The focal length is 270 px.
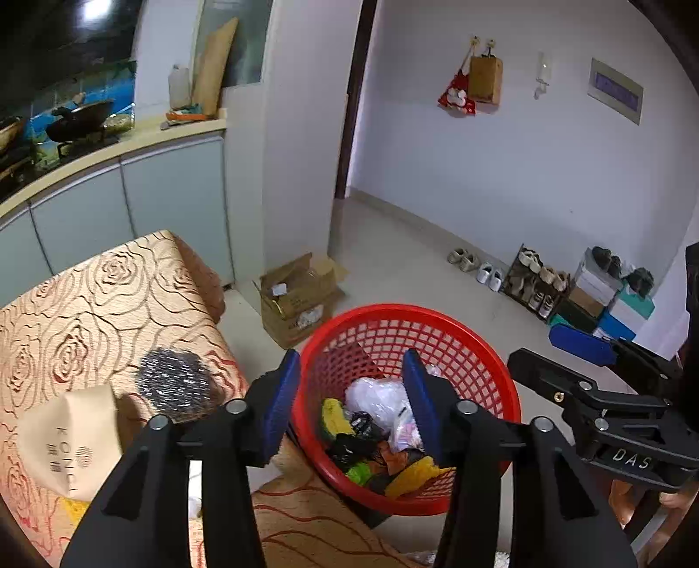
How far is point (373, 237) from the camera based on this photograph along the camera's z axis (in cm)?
180.1

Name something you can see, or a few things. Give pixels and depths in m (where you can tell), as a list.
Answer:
- red basket (437, 319): 0.278 m
- bench (87, 306)

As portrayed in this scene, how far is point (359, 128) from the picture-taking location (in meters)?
1.969

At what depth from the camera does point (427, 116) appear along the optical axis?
5.106 ft

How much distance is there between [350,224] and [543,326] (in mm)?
1489

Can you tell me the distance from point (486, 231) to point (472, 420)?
190.3 centimetres

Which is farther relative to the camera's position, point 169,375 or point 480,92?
point 480,92

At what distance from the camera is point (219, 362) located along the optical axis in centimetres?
19.1

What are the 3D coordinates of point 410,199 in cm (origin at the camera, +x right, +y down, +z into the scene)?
(48.3, -70.7, 198.5)

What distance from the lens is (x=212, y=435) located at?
6.1 cm

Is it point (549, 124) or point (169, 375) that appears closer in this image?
point (169, 375)

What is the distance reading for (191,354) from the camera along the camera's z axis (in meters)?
0.152

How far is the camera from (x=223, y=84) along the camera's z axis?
663 millimetres

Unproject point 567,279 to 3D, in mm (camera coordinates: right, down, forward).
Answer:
(1338, -66, 1251)

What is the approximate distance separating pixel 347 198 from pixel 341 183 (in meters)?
0.156

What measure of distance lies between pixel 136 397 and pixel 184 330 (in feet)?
0.256

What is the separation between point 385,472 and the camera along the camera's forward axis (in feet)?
0.852
